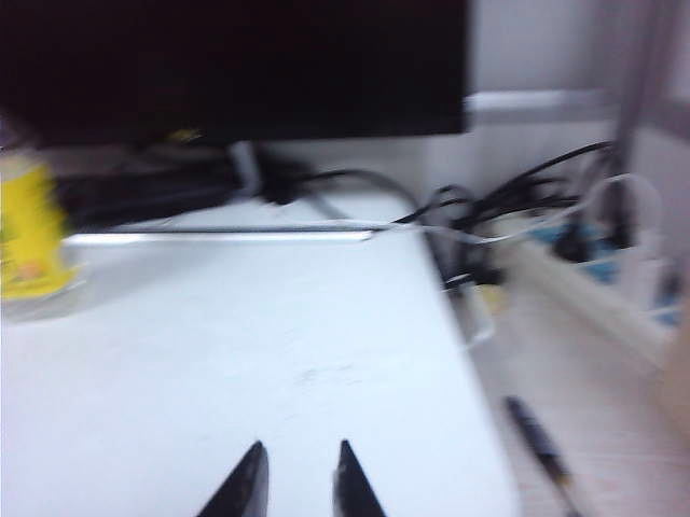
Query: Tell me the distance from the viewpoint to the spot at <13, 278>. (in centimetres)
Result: 33
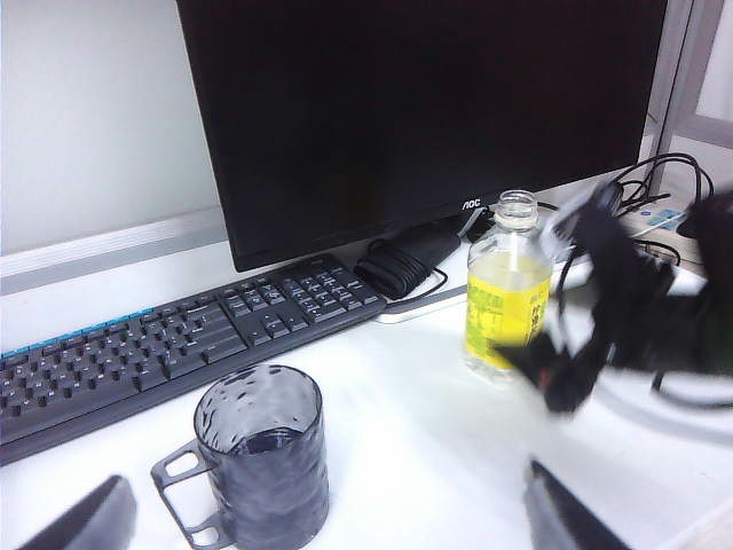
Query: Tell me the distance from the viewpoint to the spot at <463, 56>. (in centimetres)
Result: 49
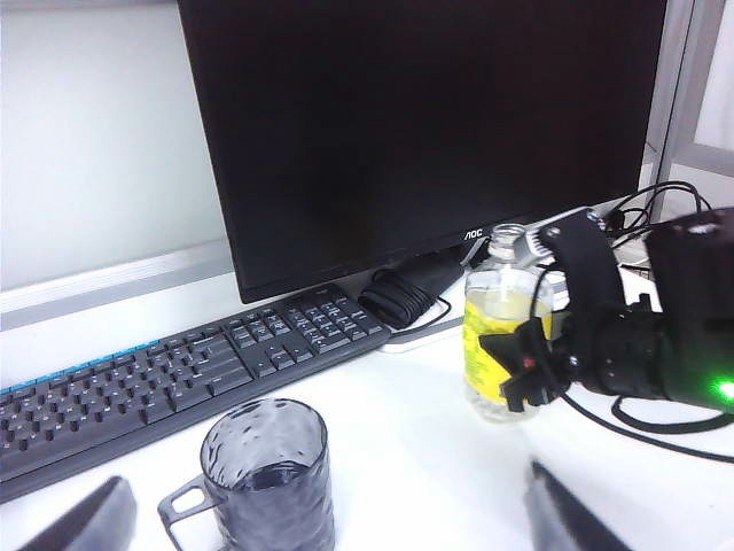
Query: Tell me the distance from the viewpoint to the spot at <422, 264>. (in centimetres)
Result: 64
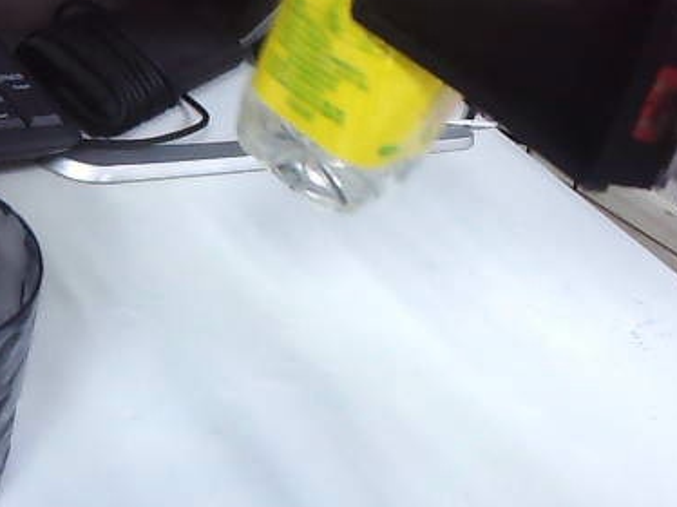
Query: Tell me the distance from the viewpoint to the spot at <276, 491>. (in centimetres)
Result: 31
